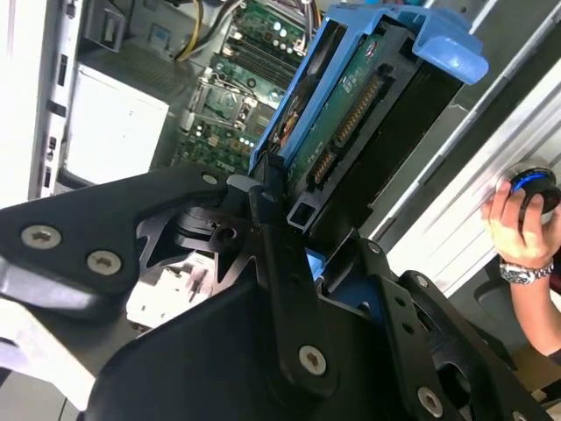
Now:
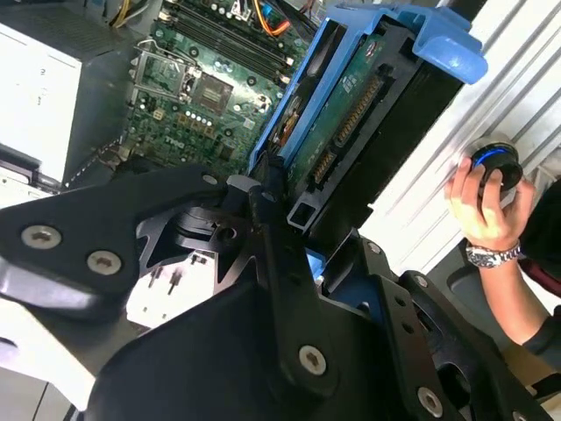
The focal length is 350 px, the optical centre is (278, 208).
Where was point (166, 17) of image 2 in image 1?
[229, 52]
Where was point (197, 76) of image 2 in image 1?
[253, 105]
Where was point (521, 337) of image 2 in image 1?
[549, 349]
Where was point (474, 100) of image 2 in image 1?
[515, 127]
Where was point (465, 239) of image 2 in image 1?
[498, 255]
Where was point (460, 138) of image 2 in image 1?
[499, 163]
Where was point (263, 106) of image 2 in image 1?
hidden
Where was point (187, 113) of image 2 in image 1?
[240, 140]
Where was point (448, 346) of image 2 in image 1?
on the gripper
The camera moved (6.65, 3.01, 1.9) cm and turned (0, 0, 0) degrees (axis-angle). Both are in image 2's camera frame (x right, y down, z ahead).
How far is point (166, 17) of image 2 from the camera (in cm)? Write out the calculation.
In image 1: (229, 52)
Lens distortion: small
Without the rotation = (229, 52) rotated by (0, 0, 0) degrees = (229, 52)
Shift in x = 229 - 166 = 63 px
Pixels from centre = 229 - 278 = -49 px
Depth = (focal length * move right - pixels from centre * move ahead) / shift = (350 * 6.65 - (-49) * 1.9) / 63 = (2327.5 - (-93.1)) / 63 = 2420.6 / 63 = 38.4 cm
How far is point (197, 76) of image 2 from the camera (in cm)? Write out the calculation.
In image 1: (253, 105)
Lens distortion: small
Without the rotation = (253, 105) rotated by (0, 0, 0) degrees = (253, 105)
Shift in x = 253 - 197 = 56 px
Pixels from centre = 253 - 278 = -25 px
Depth = (focal length * move right - pixels from centre * move ahead) / shift = (350 * 6.65 - (-25) * 1.9) / 56 = (2327.5 - (-47.5)) / 56 = 2375 / 56 = 42.4 cm
